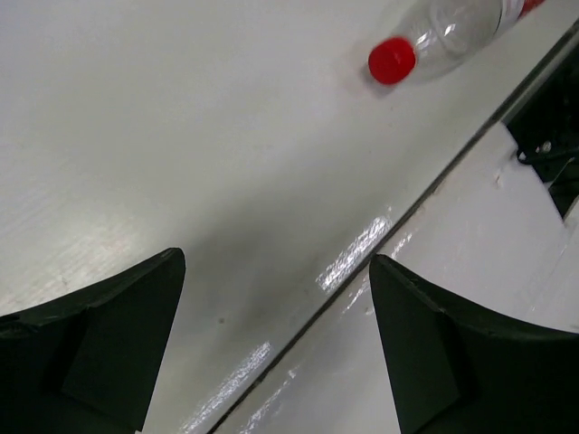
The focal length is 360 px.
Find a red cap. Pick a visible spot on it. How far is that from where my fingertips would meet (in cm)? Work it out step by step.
Where the fingertips would meet: at (275, 260), depth ~ 14.9 cm
Red cap: at (393, 59), depth ~ 24.9 cm
Ahead = object depth - fingertip depth = 24.9 - 14.9 = 10.0 cm
Right of the fingertips ~ 7.9 cm
Down from the fingertips ~ -13.1 cm
Distance = sqrt(ahead**2 + right**2 + down**2) = sqrt(10.0**2 + 7.9**2 + (-13.1)**2) = 18.3 cm
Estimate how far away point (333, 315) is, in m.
0.257
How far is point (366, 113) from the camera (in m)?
0.286
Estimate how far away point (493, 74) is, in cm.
34.0
